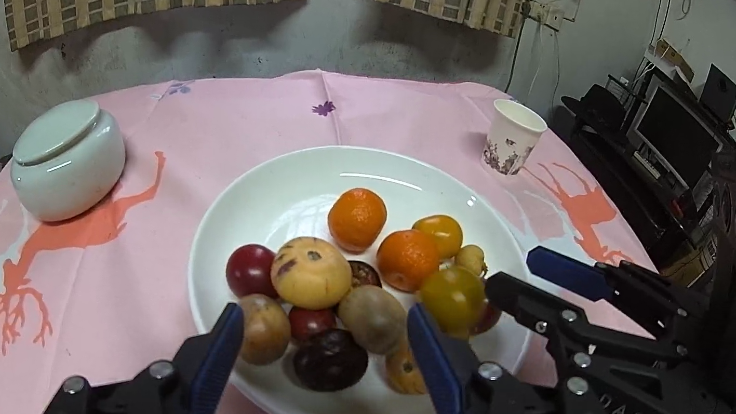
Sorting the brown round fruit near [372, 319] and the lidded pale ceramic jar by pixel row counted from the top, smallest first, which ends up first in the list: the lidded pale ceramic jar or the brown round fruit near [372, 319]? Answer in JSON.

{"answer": "the lidded pale ceramic jar"}

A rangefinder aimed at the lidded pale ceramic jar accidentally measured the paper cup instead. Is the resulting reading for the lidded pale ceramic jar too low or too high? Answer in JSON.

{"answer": "too high"}

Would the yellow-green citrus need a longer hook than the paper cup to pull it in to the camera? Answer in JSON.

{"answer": "no"}

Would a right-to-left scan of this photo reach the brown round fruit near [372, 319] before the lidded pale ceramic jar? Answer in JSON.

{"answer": "yes"}

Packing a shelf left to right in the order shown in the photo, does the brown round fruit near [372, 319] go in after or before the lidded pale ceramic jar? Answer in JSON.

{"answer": "after"}

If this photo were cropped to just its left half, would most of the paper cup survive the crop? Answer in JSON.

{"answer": "no"}

